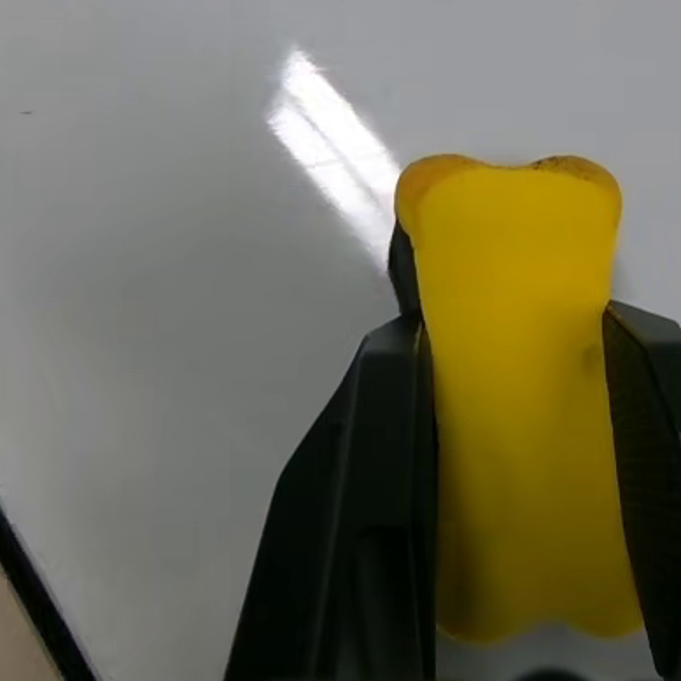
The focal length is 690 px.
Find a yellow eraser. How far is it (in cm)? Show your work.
Location: (513, 379)
Endpoints: (508, 165), (531, 625)
Size in the image = sqrt((531 - 508)**2 + (625 - 165)**2) = 461 px
True size ~ 6.3 cm
Distance from the camera = focal length * true size / size in the image = 690 * 6.3 / 461 = 9.4 cm
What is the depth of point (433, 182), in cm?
10.0
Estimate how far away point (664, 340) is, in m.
0.08
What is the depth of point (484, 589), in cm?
8.8
